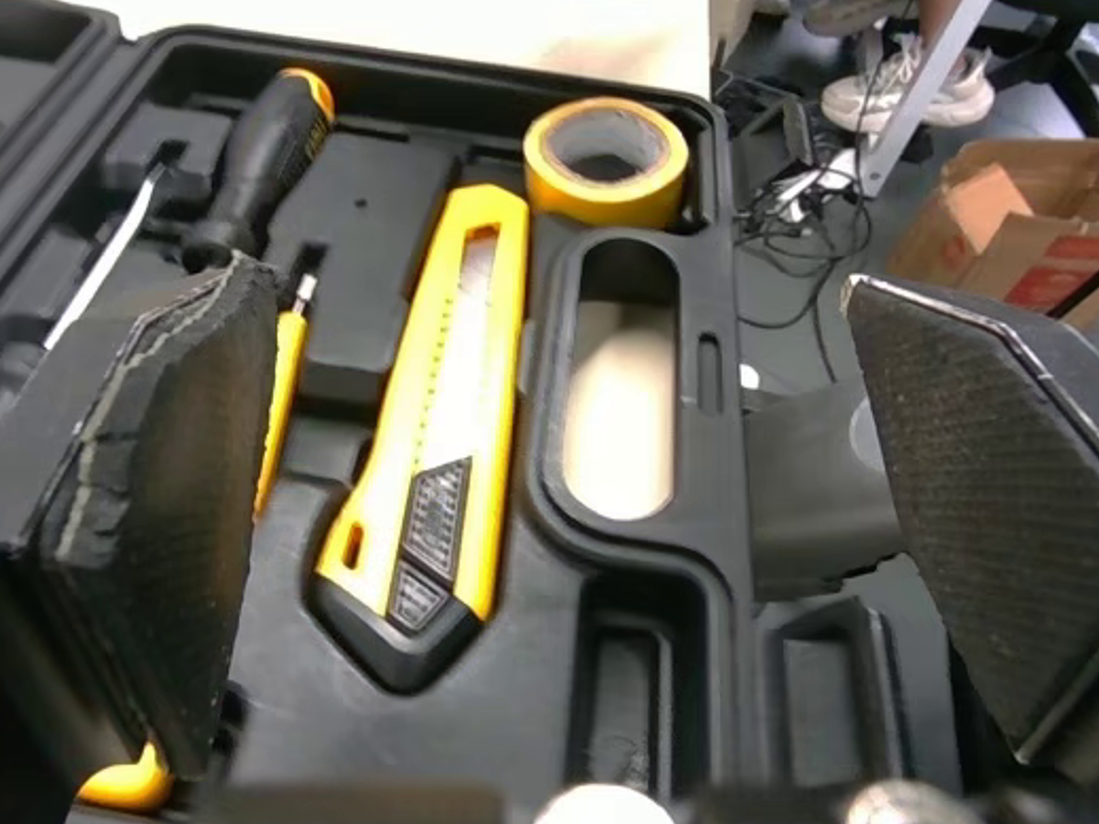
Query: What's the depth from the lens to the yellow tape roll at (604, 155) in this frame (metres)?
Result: 0.236 metres
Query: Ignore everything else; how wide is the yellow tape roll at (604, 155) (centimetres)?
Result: 4.4 centimetres
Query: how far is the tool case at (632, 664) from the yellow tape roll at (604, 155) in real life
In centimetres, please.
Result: 13.8 centimetres
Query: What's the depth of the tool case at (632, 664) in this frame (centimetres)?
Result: 16.9 centimetres
